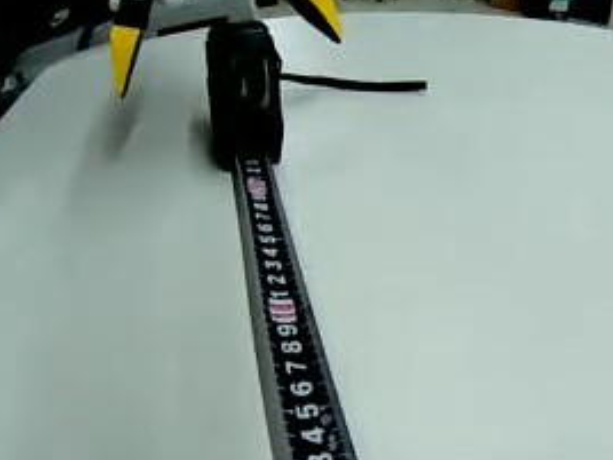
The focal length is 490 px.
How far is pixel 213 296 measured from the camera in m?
0.224

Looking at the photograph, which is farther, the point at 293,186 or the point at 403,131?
the point at 403,131

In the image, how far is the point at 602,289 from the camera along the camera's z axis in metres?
0.214

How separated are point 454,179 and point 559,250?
0.272 feet

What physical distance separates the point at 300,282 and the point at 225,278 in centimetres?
4.3

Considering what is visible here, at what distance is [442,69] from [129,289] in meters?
0.369

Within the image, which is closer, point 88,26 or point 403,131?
point 403,131

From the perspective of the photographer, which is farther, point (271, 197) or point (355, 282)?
point (271, 197)

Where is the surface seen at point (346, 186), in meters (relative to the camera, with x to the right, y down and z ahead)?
(0.024, -0.026, 0.290)

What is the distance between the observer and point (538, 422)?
16.0cm

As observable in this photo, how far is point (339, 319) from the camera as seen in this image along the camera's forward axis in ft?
0.685

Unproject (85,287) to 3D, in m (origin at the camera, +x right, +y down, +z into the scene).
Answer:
(-0.116, 0.027, 0.235)

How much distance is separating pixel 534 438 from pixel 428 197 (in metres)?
0.158

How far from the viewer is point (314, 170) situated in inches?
12.11

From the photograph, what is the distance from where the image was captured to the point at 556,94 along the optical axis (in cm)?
41.7

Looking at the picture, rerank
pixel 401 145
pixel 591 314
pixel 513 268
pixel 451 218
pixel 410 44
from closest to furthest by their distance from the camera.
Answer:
pixel 591 314 < pixel 513 268 < pixel 451 218 < pixel 401 145 < pixel 410 44

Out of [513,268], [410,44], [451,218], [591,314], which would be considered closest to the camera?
[591,314]

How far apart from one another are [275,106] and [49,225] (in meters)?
0.162

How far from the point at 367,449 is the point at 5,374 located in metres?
0.170

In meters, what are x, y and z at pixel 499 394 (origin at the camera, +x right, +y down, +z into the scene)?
(0.076, 0.064, 0.172)

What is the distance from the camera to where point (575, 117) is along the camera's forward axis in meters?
0.376

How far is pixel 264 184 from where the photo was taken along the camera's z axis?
0.281m

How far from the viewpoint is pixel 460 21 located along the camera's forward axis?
0.632 metres
